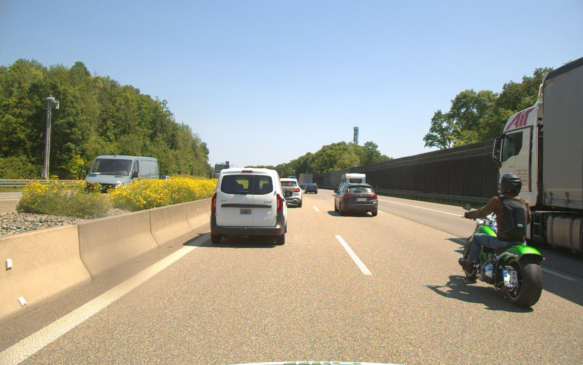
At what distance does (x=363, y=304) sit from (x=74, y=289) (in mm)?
3857

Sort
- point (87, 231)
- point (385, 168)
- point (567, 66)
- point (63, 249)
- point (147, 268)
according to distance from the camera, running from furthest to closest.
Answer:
point (385, 168)
point (567, 66)
point (147, 268)
point (87, 231)
point (63, 249)

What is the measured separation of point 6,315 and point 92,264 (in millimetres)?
2309

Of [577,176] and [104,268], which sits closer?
[104,268]

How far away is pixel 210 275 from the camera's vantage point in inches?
319

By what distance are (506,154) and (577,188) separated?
3497 millimetres

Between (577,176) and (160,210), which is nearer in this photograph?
(577,176)

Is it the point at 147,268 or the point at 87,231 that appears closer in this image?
the point at 87,231

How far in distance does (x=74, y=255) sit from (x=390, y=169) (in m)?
67.0

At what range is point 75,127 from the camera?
58.2 metres

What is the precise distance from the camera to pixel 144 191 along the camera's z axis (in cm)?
1469

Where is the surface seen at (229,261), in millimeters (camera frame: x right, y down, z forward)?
(-1293, 1523, 9543)

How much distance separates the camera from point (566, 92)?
10726 mm

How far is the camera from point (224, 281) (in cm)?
764

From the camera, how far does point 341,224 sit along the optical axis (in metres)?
18.1

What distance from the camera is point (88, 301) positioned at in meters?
6.30

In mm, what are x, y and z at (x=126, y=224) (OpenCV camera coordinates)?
(-3188, 797, 9198)

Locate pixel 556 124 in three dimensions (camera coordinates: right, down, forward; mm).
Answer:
(5901, -1181, 11124)

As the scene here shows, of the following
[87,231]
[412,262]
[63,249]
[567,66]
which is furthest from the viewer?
[567,66]

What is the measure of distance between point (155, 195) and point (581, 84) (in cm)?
1018

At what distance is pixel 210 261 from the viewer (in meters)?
9.54

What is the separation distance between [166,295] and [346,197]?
16.0 m

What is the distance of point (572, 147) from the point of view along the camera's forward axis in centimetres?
1047
